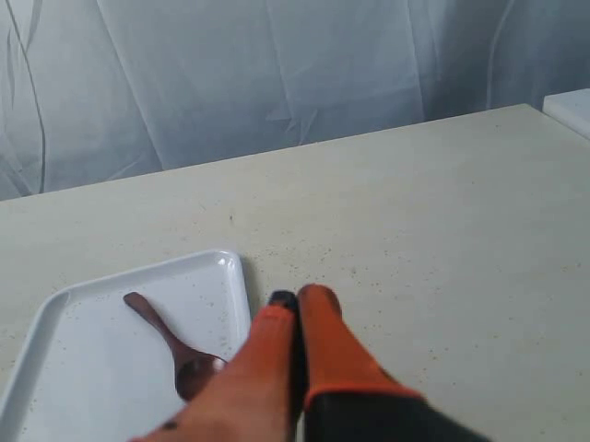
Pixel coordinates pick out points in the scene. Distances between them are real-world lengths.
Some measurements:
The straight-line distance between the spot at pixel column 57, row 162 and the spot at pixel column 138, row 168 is 13 cm.
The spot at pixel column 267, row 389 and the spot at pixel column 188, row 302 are 36 cm apart.
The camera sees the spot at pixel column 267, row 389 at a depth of 7 cm.
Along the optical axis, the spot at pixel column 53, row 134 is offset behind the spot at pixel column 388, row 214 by 26 cm.
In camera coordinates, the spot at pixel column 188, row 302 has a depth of 42 cm.
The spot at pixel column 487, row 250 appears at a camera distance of 42 cm.
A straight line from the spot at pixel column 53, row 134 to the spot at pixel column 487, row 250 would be 68 cm long.
